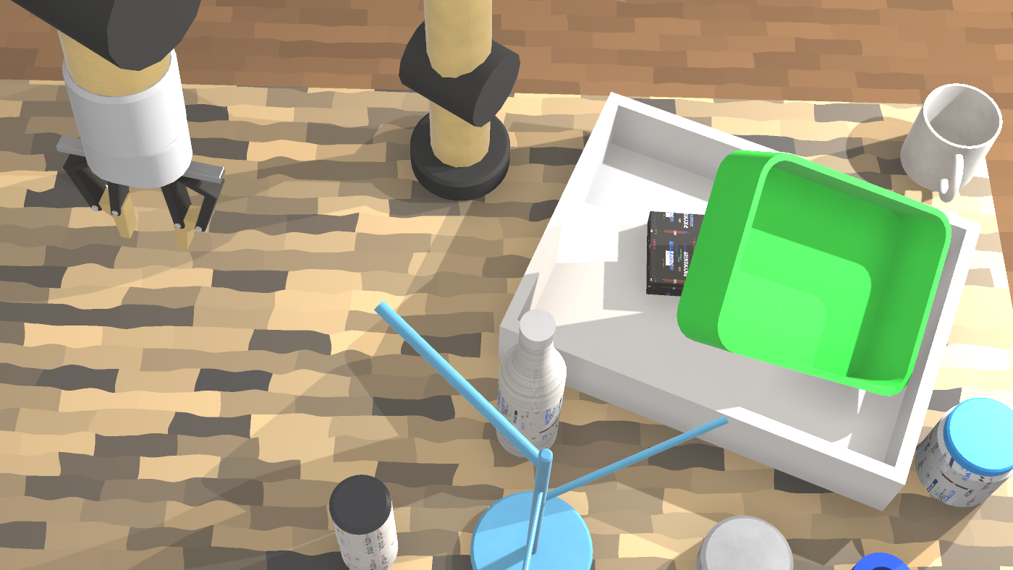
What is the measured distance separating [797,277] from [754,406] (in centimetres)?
13.6

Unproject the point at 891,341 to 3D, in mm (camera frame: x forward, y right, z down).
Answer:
(1324, 377, 55)

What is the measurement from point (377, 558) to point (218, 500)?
0.587ft

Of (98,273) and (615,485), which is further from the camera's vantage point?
(98,273)

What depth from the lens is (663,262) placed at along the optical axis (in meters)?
1.379

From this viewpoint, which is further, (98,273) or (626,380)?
(98,273)

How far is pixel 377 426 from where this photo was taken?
1320 mm

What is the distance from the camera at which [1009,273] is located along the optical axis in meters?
2.407

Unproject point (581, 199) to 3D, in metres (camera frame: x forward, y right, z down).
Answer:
(1.412, 0.078, -0.090)

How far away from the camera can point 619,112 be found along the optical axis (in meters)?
1.425

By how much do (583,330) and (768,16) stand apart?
1483mm

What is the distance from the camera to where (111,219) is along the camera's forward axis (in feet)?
4.659

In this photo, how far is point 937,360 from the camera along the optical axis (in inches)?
50.64

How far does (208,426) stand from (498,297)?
31.8 cm

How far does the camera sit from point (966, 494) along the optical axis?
4.135 feet

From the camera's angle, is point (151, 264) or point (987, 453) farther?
point (151, 264)

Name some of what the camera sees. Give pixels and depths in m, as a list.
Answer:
- jar (967, 453): 1.221 m
- bin (814, 271): 1.313 m

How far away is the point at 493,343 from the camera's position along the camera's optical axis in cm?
136.5
